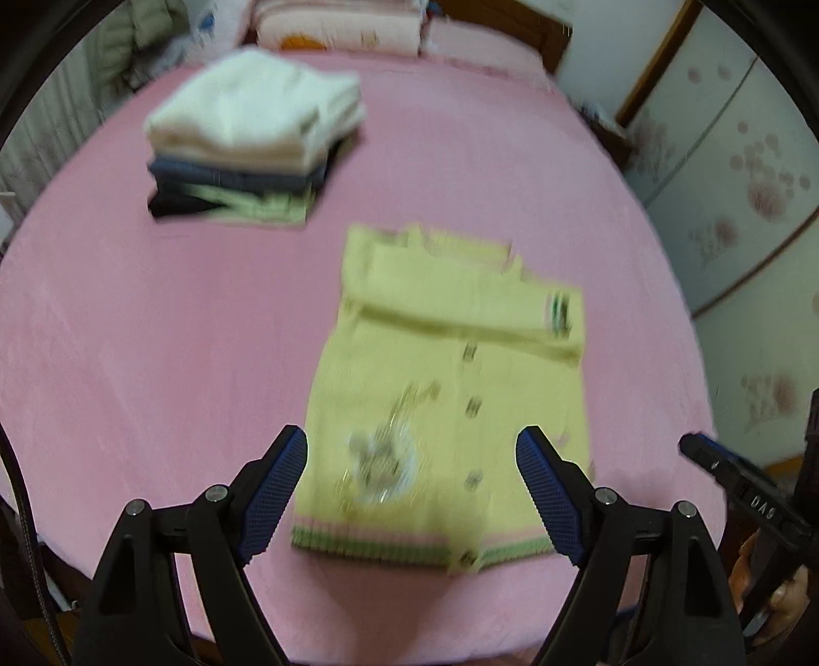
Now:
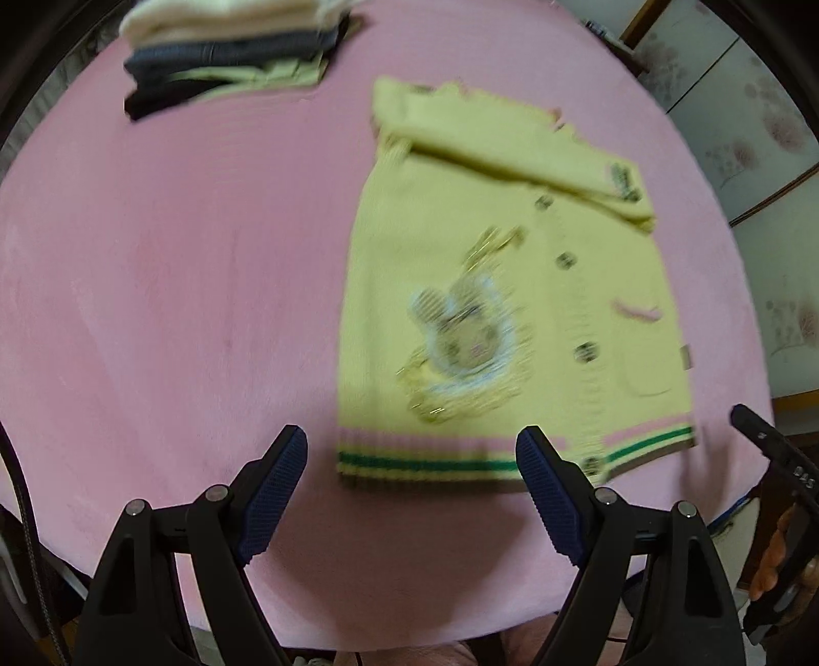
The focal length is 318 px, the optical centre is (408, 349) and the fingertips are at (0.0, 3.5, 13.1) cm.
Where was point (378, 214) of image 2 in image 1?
[330, 374]
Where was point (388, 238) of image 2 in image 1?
[336, 394]
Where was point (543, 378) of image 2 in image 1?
[433, 499]
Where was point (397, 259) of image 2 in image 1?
[340, 410]
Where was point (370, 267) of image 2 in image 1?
[321, 415]
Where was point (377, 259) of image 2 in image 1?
[326, 409]
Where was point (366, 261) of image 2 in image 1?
[318, 410]
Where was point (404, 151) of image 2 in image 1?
[357, 315]
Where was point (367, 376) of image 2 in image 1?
[312, 487]
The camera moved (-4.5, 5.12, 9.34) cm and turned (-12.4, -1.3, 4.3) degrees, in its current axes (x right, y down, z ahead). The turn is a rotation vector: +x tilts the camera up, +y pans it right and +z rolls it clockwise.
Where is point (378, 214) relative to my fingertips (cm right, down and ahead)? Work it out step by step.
In image 1: (330, 374)
Lens distortion: too large to triangulate
Depth by eye ≈ 18.3 cm
Right of the camera ≈ -1.8 cm
Down from the camera ≈ -8.3 cm
From the fingertips = (right, down, depth) − fingertips = (-1.8, -8.3, 18.3) − (0.0, 3.5, 13.1) = (-1.8, -11.8, 5.2) cm
If I closed now, would that point be between the fingertips? no
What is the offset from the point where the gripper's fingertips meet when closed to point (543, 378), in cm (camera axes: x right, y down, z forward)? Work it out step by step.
In image 1: (433, 499)
Lens distortion: small
With the camera's turn undone = (433, 499) rotated by (12.4, 1.3, -4.3) degrees = (446, 420)
Parallax in x = 446 − 543 = -97 px
Pixels from centre = 446 − 408 = 38 px
Depth = (focal length × move right − pixels from centre × move ahead) / parallax = (318 × (-4.5) − 38 × 9.34) / (-97) = (-1431 − 354.92) / (-97) = -1785.92 / (-97) = 18.4 cm
Right of the camera ≈ 8.4 cm
Down from the camera ≈ 1.8 cm
From the fingertips = (right, down, depth) − fingertips = (8.4, 1.8, 18.4) − (0.0, 3.5, 13.1) = (8.4, -1.7, 5.3) cm
If I closed now, would that point be between the fingertips? no
